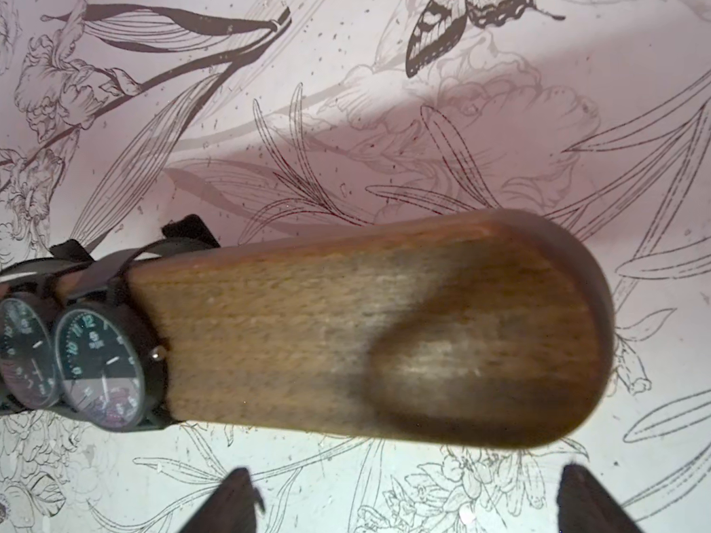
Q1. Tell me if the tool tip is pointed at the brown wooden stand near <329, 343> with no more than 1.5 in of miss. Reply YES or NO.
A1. YES.

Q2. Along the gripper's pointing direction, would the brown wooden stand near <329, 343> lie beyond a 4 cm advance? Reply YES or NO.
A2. NO.

